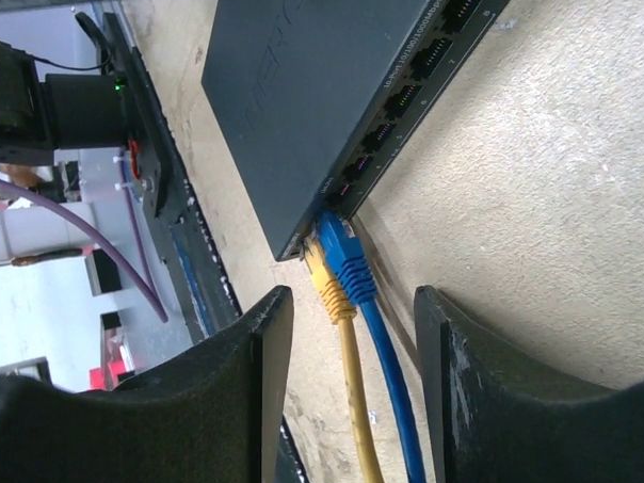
Compare the depth of the spot at x=602, y=209 and the spot at x=1, y=275; which is closer to the camera?
spot at x=602, y=209
Measure the straight-line distance from the spot at x=1, y=275 to the spot at x=252, y=283. I need it in centimetres.
269.9
Seen from the camera, which is farther off, the spot at x=193, y=342 or the spot at x=182, y=109?
spot at x=193, y=342
